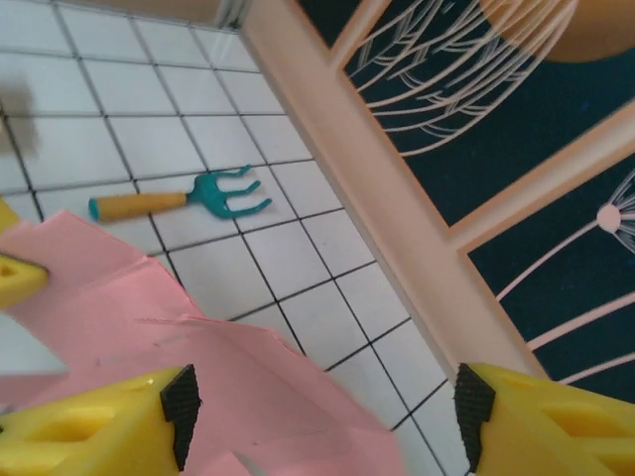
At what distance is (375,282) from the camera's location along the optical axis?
1.921 ft

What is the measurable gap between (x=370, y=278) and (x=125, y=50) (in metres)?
0.49

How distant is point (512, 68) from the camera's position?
0.46 metres

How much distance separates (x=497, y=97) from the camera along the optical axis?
0.47 m

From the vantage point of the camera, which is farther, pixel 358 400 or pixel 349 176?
pixel 349 176

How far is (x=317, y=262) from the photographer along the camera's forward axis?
544mm

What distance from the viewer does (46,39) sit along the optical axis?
0.49m

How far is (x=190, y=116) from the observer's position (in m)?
0.56

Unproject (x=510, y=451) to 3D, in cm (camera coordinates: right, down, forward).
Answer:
(3.6, 3.9, 7.1)

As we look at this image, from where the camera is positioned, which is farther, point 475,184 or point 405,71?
point 405,71

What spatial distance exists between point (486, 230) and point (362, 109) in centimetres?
26.7

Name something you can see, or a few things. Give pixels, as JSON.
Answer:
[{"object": "pink sheet", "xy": [213, 372]}]

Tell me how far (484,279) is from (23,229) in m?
0.52

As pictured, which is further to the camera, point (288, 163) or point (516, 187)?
point (288, 163)

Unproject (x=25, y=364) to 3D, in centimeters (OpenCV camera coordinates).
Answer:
(-24.0, 10.0, 31.8)

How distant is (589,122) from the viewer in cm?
41.5

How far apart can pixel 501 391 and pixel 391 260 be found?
0.56 metres

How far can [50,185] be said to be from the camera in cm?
40.4
